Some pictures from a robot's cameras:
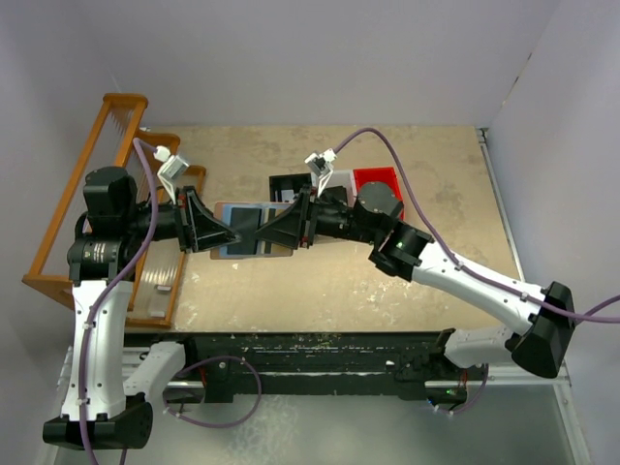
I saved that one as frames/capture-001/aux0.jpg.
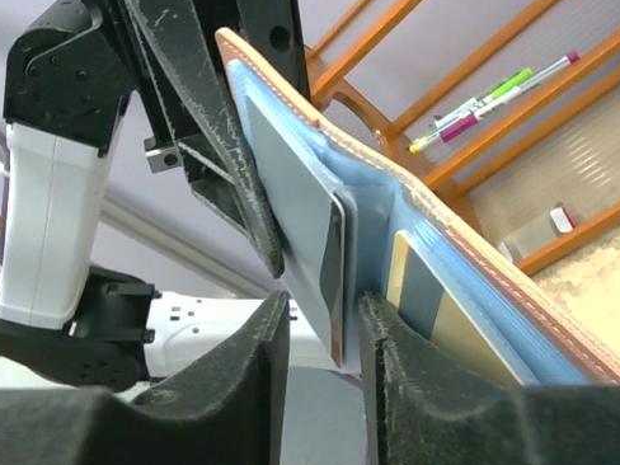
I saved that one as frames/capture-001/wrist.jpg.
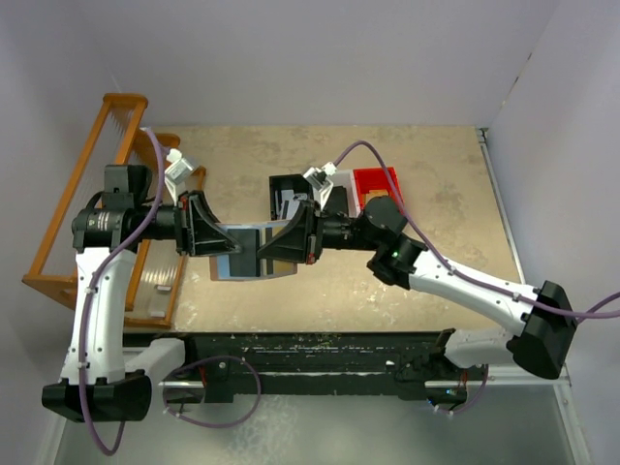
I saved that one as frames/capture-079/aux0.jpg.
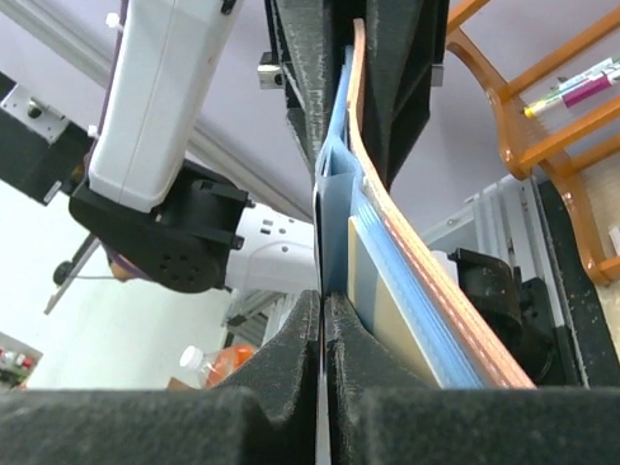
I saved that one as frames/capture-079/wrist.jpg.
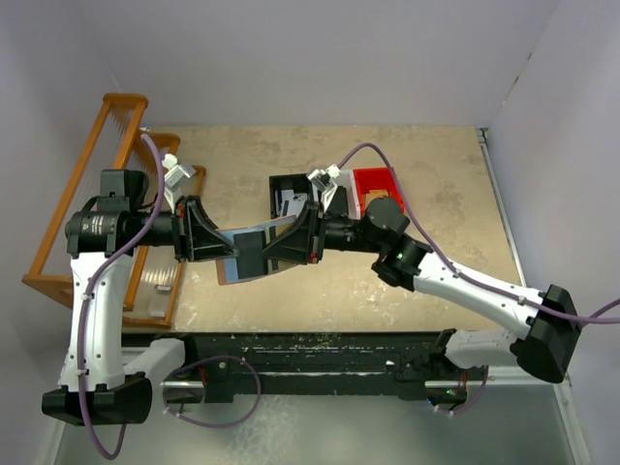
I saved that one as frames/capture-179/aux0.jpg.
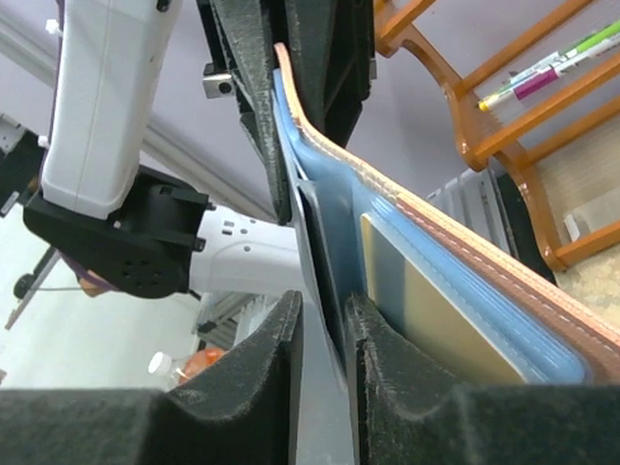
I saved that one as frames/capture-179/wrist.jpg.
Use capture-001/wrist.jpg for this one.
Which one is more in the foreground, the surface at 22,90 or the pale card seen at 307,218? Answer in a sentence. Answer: Of the two, the surface at 22,90 and the pale card seen at 307,218, the one nearest the camera is the pale card seen at 307,218.
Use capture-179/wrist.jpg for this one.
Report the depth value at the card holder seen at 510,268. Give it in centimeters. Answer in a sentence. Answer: The estimated depth of the card holder seen at 510,268 from the camera is 9.2 cm.
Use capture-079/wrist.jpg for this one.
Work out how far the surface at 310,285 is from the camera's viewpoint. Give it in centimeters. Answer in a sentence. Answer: The range from the camera to the surface at 310,285 is 43.0 cm.
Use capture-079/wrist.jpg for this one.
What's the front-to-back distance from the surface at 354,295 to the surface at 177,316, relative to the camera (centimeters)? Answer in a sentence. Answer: Behind the surface at 354,295, at a greater camera distance, sits the surface at 177,316, by 269.0 cm.
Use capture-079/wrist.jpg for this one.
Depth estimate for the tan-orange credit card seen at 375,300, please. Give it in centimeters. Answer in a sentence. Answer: From where the picture was taken, the tan-orange credit card seen at 375,300 is about 10.9 cm away.
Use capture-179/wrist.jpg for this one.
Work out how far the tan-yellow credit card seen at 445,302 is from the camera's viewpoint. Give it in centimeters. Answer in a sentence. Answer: The depth of the tan-yellow credit card seen at 445,302 is 10.1 cm.
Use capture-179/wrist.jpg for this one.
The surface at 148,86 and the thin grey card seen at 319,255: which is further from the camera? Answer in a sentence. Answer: Comparing how far the surface at 148,86 and the thin grey card seen at 319,255 are from the camera, the farther is the surface at 148,86.
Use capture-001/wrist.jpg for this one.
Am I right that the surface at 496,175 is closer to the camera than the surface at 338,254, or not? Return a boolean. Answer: false
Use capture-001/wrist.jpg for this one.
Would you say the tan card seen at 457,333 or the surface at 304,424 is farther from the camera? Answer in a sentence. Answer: Checking the tan card seen at 457,333 against the surface at 304,424, the farther from the camera turns out to be the surface at 304,424.
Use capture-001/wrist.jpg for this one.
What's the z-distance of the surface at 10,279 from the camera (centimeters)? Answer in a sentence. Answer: The surface at 10,279 lies at roughly 36.9 cm from the camera.
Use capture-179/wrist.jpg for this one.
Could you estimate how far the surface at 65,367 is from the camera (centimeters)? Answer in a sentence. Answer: Along the camera's viewing axis, the surface at 65,367 is 246.7 cm out.
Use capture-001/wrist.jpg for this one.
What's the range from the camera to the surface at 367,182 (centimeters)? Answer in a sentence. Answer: The scene depth at the surface at 367,182 is 12.5 cm.
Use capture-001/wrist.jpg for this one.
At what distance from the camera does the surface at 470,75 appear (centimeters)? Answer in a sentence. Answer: Looking through the camera, the surface at 470,75 is about 54.2 cm away.
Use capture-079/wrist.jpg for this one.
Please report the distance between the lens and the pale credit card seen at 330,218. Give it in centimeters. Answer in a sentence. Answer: The image puts the pale credit card seen at 330,218 at a depth of 12.6 cm.
